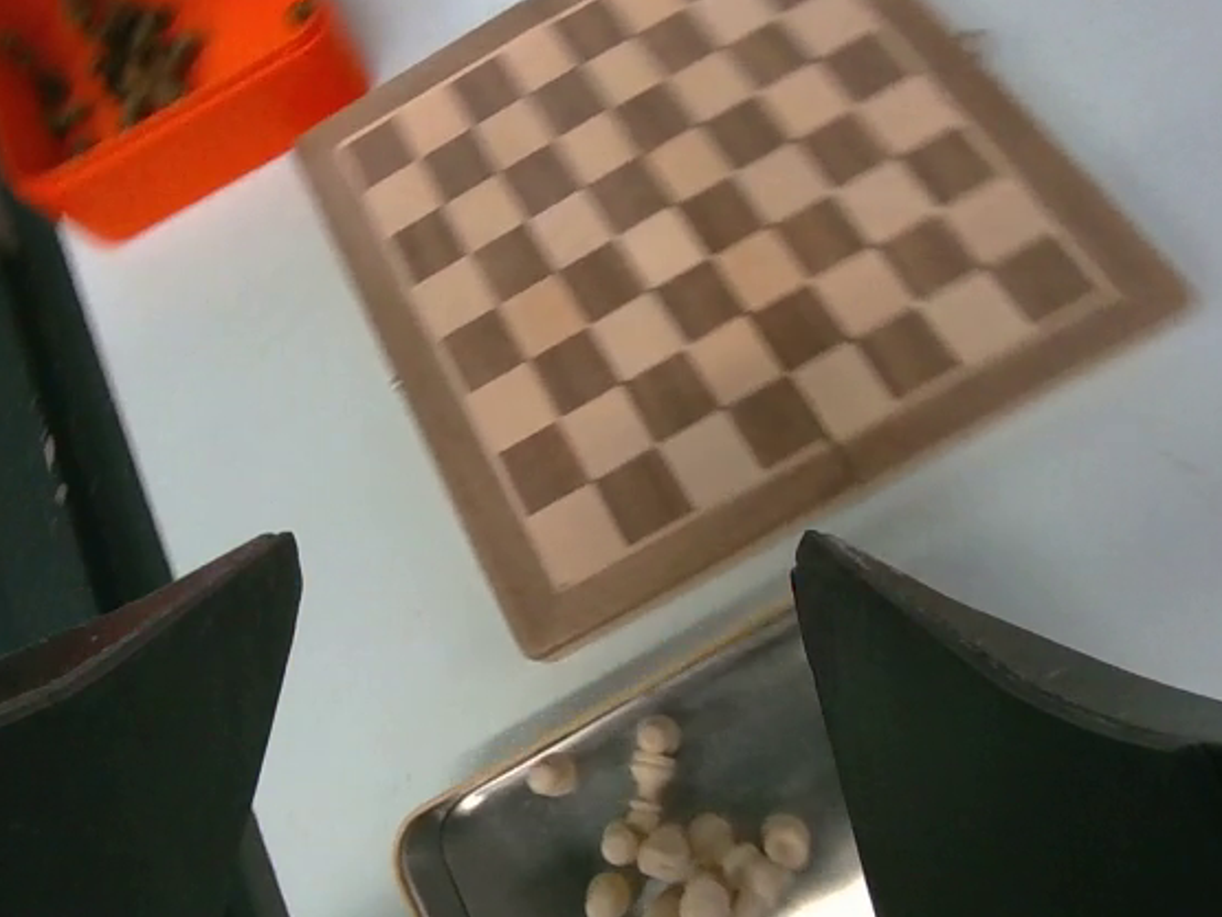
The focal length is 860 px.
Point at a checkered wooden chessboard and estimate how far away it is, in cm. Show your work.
Position in the image: (704, 240)
Edges: (411, 398), (987, 81)
Apparent span = √((987 - 411)² + (398 - 81)²) = 657 px
Actual span ≈ 27.9 cm
Depth = focal length × actual span / apparent span = 860 × 27.9 / 657 = 36.5 cm
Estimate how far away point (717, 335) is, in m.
0.350
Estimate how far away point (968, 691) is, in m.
0.088
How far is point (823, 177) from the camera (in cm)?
36.1
